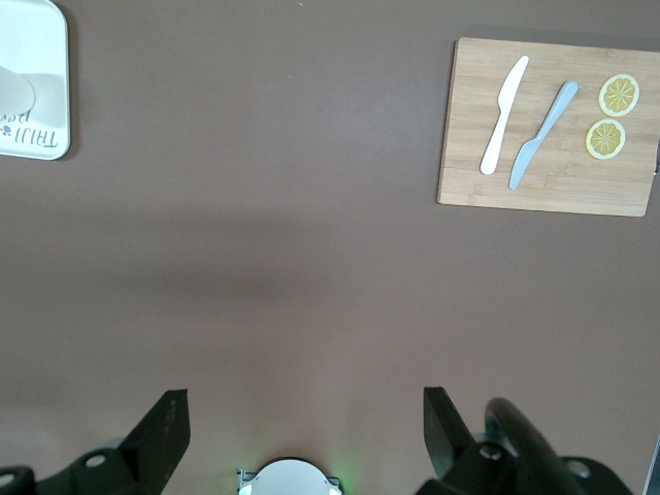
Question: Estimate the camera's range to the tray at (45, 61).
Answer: 57.1cm

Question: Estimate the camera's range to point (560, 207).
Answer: 62.7cm

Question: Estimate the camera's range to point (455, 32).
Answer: 57.8cm

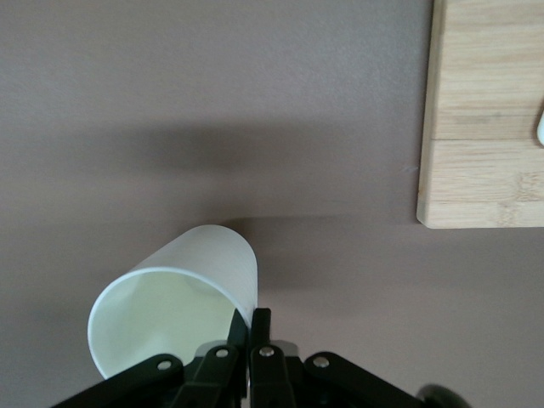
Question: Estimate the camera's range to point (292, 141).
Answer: 20.5cm

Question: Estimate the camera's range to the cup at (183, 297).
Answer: 20.8cm

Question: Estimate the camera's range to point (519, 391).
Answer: 25.3cm

